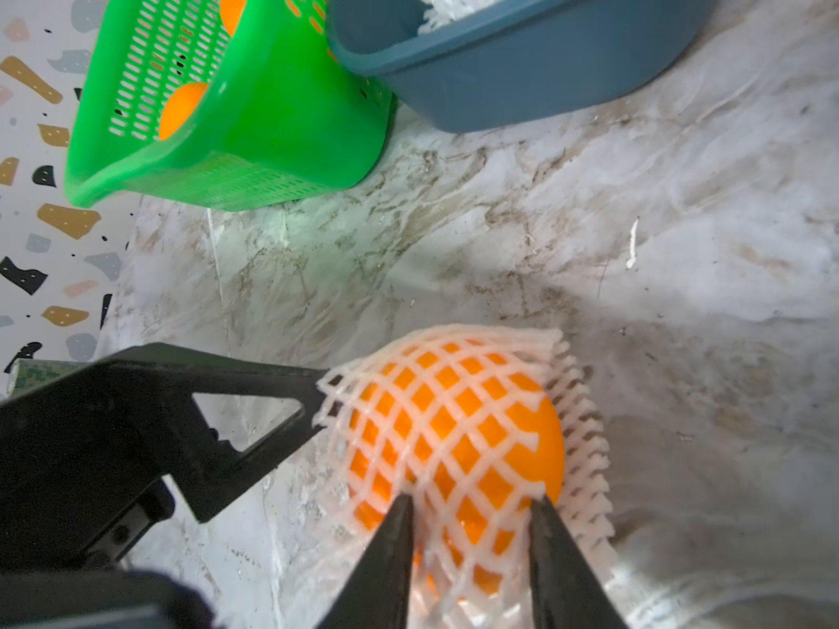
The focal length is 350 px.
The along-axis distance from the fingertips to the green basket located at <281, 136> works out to 13 centimetres.
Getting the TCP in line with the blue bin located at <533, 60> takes 2 centimetres to the right and 11 centimetres up.
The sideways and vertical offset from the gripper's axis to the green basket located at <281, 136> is 9 centimetres to the left and 8 centimetres up.
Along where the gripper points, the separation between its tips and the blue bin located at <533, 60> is 9 centimetres.
